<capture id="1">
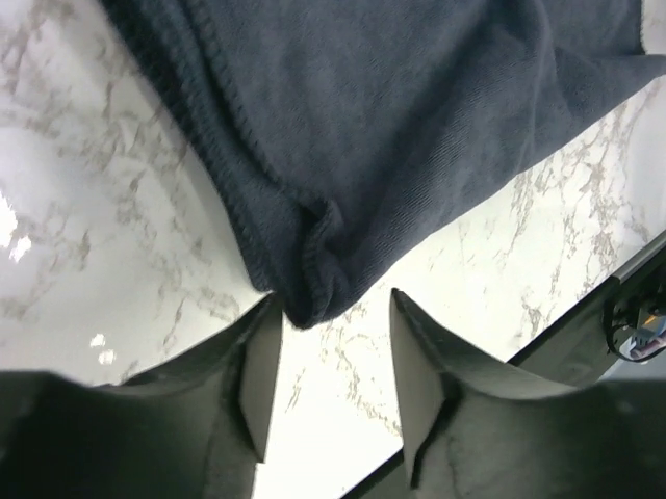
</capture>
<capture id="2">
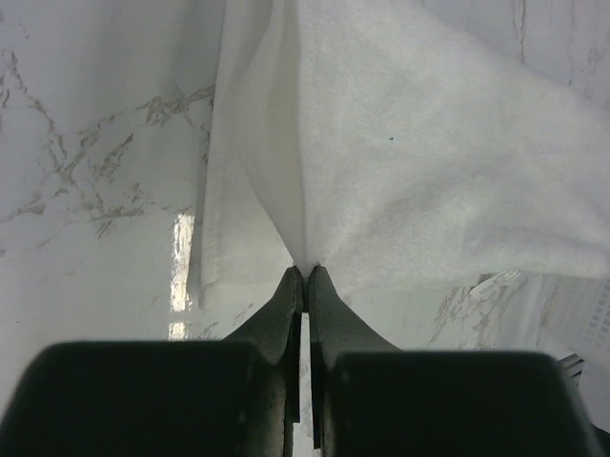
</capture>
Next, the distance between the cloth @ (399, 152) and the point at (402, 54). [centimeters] ~6.9 centimetres.
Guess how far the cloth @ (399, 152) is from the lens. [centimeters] ~28.4 centimetres.
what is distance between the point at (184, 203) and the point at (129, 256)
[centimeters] ~4.0 centimetres.
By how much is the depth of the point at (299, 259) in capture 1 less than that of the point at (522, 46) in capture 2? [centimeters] 18.2 centimetres.
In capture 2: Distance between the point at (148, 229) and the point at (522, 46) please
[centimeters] ~36.9 centimetres.
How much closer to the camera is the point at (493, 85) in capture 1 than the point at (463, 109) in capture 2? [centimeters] 11.9 centimetres.
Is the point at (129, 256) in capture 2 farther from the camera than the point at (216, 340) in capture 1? Yep.
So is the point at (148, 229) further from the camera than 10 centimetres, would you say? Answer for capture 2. Yep.
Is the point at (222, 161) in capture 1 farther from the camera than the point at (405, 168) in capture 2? Nope.
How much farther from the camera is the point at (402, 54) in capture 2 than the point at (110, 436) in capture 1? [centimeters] 21.8 centimetres.
